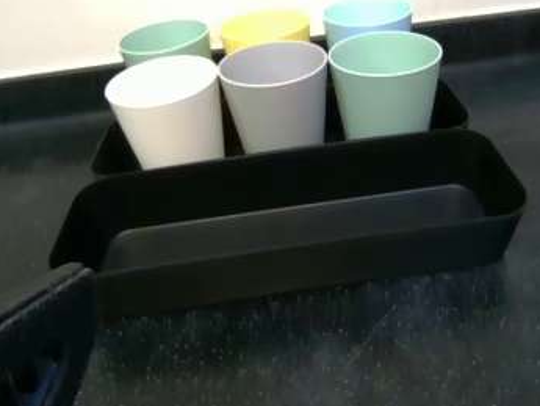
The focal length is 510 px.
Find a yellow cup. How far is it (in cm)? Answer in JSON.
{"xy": [288, 21], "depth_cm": 42.3}
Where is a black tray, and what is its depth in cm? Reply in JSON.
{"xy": [401, 204], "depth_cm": 33.2}
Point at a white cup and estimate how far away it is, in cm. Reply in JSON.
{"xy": [168, 107], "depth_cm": 30.8}
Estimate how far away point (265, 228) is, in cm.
32.5
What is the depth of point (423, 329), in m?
0.255
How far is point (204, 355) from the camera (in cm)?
25.4
